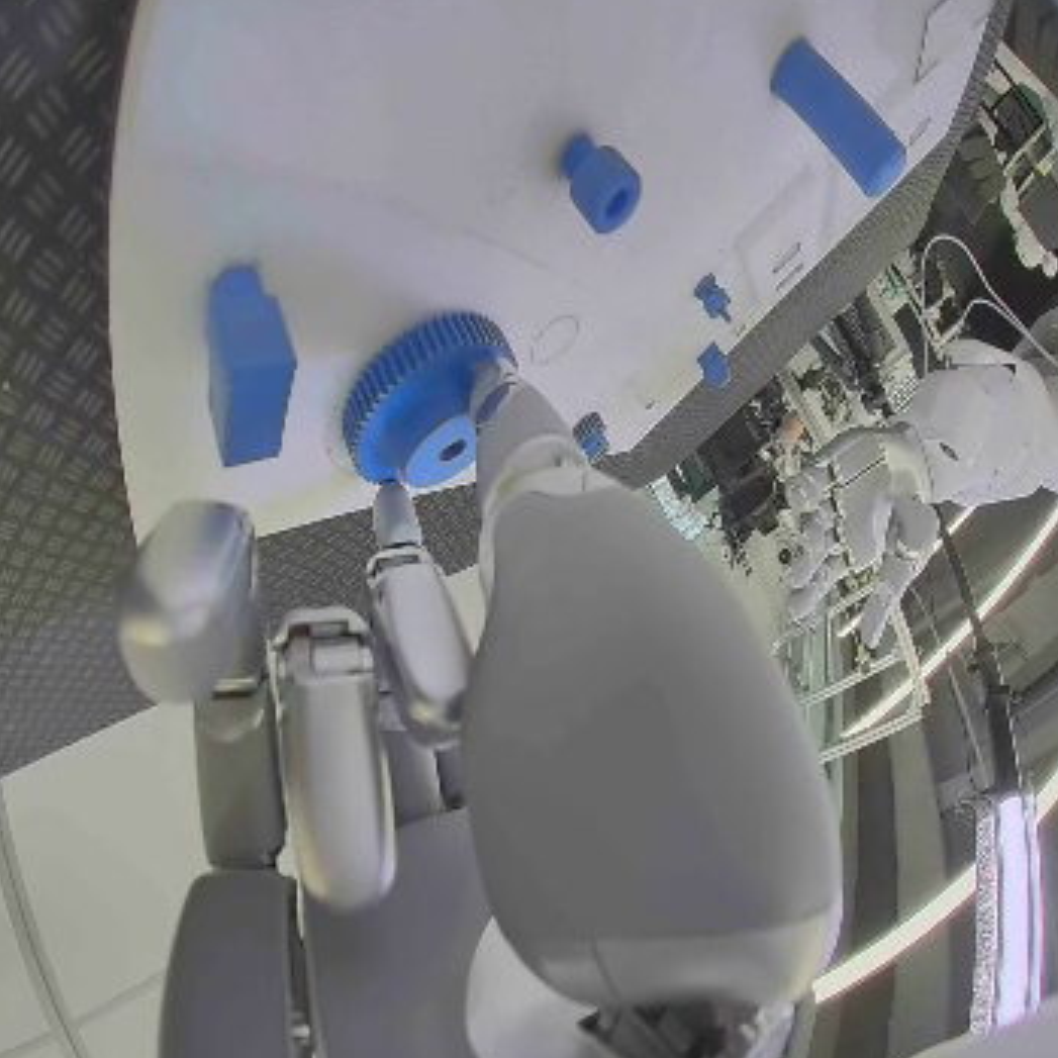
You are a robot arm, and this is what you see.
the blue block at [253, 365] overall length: 3.1 cm
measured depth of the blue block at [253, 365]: 5.6 cm
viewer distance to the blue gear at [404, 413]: 11.5 cm
